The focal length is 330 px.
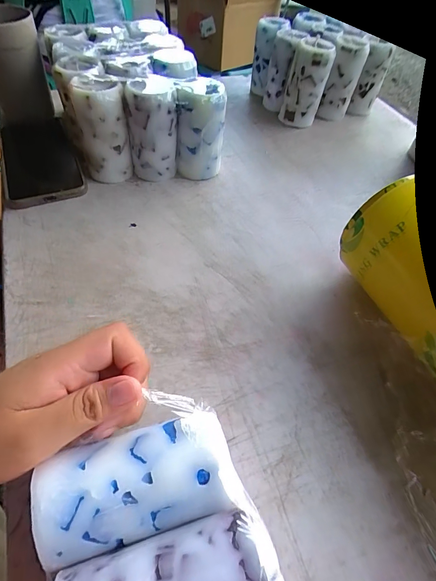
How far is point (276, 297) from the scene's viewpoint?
29.1cm

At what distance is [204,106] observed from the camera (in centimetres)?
33.6

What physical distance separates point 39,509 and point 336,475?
16.7 cm

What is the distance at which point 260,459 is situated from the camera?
21.2cm

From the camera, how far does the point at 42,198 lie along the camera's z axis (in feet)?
1.104

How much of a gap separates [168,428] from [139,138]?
286 mm

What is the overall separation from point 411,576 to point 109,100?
41.6cm

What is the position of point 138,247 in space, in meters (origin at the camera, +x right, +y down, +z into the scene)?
(-0.076, -0.041, 0.317)

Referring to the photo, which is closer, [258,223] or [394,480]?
[394,480]

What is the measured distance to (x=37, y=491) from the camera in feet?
0.498

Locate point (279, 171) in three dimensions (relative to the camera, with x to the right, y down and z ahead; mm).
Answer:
(79, -152, 425)

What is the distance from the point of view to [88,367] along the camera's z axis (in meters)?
0.173

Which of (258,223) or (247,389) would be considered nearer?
(247,389)

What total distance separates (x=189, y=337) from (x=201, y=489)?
0.117 metres

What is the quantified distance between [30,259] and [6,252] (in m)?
0.024

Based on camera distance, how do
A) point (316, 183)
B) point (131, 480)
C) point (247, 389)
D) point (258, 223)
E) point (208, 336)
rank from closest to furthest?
point (131, 480) < point (247, 389) < point (208, 336) < point (258, 223) < point (316, 183)

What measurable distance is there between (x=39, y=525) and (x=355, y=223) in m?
0.267

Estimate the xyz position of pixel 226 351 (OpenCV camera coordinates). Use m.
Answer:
(0.007, 0.047, 0.257)

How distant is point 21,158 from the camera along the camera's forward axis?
49.8 cm

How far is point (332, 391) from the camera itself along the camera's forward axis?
0.244 meters

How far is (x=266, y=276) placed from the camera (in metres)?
0.305

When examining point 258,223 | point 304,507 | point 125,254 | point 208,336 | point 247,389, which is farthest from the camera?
point 258,223

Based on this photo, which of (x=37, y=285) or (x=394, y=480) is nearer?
(x=394, y=480)
